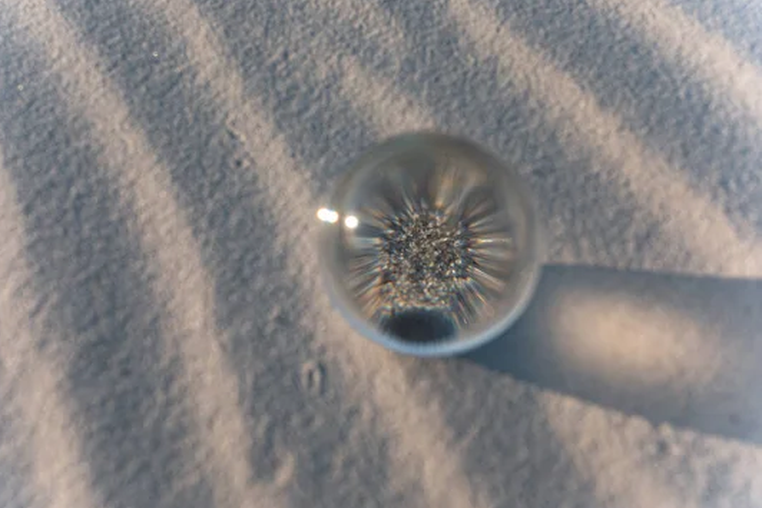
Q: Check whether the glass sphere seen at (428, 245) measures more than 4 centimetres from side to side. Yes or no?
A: Yes
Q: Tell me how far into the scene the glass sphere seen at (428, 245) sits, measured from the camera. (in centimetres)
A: Around 34.2 centimetres
